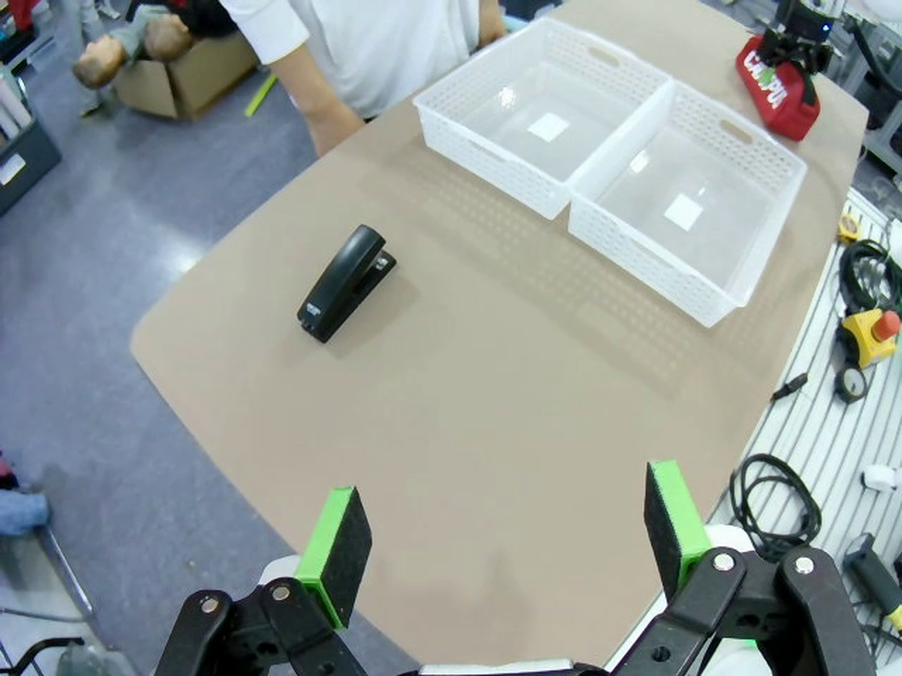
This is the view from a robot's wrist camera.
(1) Camera-to-yellow box range in centimeters?
Solution: 59.6 cm
(2) What's the span of the black stapler along its longest direction in centimeters?
Solution: 11.7 cm
